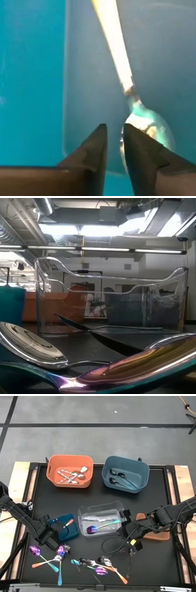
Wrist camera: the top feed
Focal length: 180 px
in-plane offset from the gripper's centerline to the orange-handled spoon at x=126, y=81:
0.012 metres to the right; 0.022 metres up
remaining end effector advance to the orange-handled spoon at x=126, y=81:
0.035 metres
